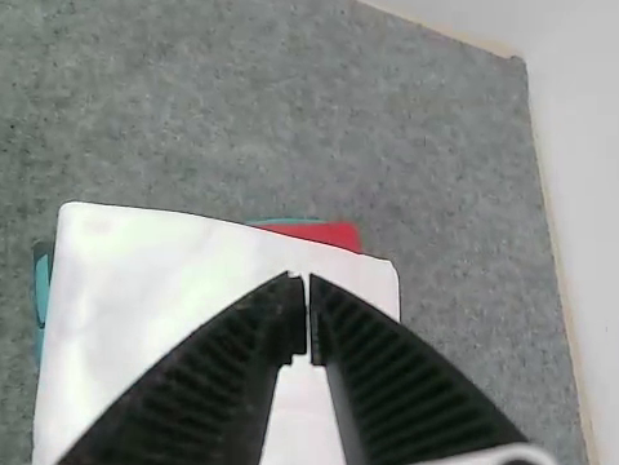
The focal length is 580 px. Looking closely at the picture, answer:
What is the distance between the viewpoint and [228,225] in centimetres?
28.6

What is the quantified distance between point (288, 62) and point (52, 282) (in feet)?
0.694

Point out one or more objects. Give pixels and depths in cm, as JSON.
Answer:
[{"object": "red garment", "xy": [325, 235], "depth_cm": 33.1}, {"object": "folded white shirt", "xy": [170, 283], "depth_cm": 26.6}, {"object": "teal garment", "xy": [41, 283], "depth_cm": 27.7}]

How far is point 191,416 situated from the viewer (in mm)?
92

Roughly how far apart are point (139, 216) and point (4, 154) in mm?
84

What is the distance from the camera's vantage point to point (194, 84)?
355mm

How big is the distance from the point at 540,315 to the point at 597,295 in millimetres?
48

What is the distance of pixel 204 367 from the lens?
0.102 meters

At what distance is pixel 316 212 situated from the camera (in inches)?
14.53

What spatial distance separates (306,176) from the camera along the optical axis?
0.373 metres

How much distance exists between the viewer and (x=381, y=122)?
414 mm

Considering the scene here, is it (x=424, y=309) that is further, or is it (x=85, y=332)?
(x=424, y=309)

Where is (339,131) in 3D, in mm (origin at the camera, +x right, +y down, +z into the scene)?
(21, -69, 395)

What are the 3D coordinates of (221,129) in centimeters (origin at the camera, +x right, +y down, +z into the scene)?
(-5.3, -6.2, 35.4)

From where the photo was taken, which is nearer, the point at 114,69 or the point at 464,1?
the point at 114,69

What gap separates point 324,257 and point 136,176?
113mm

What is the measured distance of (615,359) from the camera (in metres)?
0.421

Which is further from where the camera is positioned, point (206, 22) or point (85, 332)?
point (206, 22)
